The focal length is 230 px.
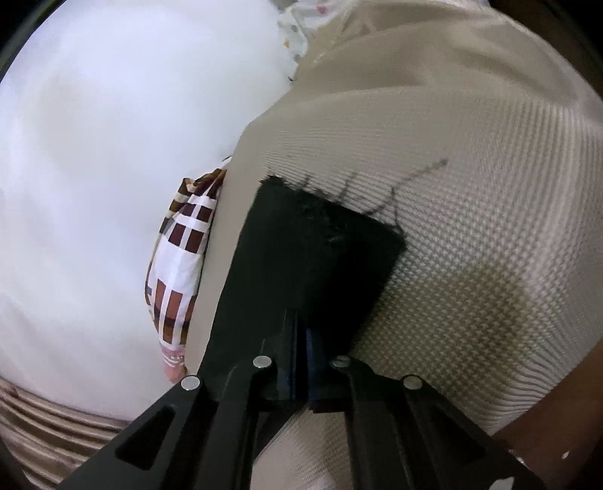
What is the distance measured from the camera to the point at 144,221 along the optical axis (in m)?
0.572

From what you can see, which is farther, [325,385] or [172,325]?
[172,325]

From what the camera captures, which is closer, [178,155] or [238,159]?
[238,159]

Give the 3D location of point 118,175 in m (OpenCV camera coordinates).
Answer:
(-0.520, -0.230, 0.478)

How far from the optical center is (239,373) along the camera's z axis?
2.76 inches

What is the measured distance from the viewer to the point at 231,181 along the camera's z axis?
435 millimetres

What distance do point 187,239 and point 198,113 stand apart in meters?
0.354

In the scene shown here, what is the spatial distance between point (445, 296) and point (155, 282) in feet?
2.206

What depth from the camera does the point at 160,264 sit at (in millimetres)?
539

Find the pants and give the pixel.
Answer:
(324,241)

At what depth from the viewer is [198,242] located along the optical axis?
0.504 m

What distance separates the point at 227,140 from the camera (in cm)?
57.4

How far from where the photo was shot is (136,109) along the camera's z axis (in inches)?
16.46

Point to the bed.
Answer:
(471,170)

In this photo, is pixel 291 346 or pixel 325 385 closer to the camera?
pixel 325 385

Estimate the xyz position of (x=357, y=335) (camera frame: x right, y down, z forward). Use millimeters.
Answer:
(30, 43, 117)

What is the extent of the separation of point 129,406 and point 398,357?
150.1 centimetres

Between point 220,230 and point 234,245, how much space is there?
0.391 feet

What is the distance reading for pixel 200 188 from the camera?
0.516m
